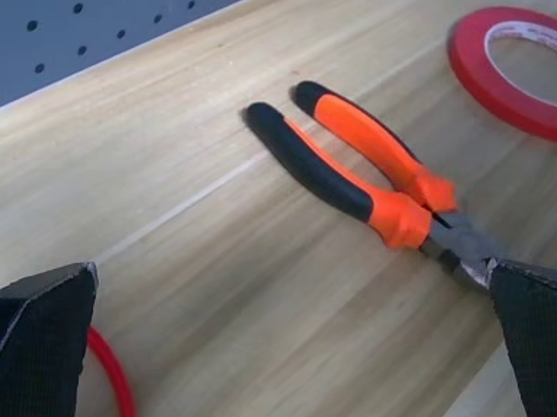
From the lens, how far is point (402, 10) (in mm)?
389

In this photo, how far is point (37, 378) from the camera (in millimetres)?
73

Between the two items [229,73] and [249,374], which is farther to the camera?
[229,73]

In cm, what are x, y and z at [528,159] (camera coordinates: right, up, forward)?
(13.8, 2.7, 32.8)

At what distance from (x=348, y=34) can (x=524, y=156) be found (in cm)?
12.7

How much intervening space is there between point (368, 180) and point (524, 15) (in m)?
0.199

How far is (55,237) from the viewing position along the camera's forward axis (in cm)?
23.9

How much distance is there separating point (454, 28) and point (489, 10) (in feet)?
0.094

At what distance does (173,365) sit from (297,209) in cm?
9.7

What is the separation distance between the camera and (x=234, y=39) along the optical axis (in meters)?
0.337

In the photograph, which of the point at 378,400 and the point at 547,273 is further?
the point at 378,400

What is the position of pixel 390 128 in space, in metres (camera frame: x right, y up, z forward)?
(0.060, 0.043, 0.320)

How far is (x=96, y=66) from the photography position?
30.1 centimetres

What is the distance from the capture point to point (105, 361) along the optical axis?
204 mm

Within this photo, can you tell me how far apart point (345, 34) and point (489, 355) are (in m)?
0.211

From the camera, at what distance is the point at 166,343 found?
0.222m

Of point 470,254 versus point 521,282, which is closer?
point 521,282

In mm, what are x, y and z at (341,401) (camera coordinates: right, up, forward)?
(24, -76, 224)

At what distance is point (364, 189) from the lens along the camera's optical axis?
26.6cm

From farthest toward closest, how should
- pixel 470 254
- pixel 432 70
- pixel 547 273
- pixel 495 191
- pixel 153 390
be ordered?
1. pixel 432 70
2. pixel 495 191
3. pixel 470 254
4. pixel 153 390
5. pixel 547 273

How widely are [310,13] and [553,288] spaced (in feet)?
1.025

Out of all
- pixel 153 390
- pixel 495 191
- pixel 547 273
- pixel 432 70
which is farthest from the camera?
pixel 432 70

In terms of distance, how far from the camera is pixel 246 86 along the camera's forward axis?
31.7 cm
